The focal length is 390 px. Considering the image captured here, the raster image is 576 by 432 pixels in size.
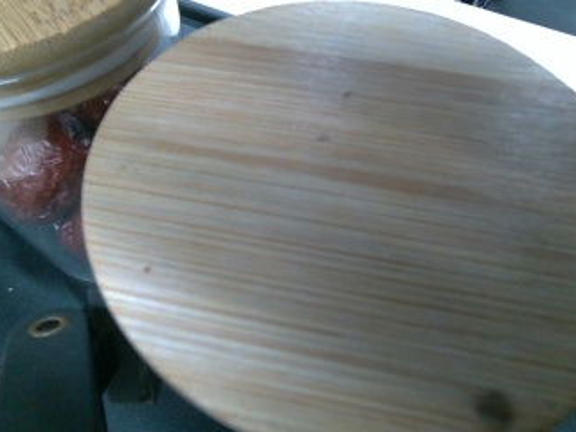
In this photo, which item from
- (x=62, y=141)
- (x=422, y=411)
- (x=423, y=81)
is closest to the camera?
(x=422, y=411)

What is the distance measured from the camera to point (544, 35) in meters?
0.237

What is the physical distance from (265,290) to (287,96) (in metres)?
0.027

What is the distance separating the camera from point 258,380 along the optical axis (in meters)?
0.034

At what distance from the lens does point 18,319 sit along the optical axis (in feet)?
0.405

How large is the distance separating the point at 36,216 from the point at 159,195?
78mm

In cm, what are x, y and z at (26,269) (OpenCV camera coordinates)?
(-8.9, 1.8, 13.3)

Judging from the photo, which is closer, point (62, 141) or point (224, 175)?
point (224, 175)

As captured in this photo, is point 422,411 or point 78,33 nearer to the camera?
point 422,411

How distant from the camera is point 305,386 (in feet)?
0.112

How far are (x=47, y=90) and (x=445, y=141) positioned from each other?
0.064m

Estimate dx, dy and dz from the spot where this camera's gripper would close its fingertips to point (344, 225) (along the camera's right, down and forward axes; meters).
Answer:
(-0.003, -0.005, -0.071)

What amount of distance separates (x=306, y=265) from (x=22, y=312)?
0.125m

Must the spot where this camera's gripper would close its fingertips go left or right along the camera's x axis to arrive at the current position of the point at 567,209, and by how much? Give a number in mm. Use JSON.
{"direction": "right", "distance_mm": 22}

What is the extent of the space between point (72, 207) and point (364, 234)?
8.9cm

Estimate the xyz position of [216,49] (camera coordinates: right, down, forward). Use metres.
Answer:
(-0.010, -0.024, 0.056)

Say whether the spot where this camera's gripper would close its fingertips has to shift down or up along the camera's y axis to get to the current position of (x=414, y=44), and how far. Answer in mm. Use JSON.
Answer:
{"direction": "up", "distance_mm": 32}

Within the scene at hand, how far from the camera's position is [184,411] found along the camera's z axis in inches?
4.13

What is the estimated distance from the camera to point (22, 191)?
0.309ft

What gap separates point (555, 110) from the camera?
0.051 meters

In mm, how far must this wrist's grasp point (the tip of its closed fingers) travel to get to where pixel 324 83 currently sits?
64

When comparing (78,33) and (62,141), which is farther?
(62,141)

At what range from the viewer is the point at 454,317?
3.7 centimetres

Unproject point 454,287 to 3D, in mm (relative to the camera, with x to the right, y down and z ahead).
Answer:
(16, 7, 38)

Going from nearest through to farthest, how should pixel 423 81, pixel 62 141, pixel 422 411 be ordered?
pixel 422 411
pixel 423 81
pixel 62 141

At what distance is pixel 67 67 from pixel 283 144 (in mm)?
43

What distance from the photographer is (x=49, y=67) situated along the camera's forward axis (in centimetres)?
6.2
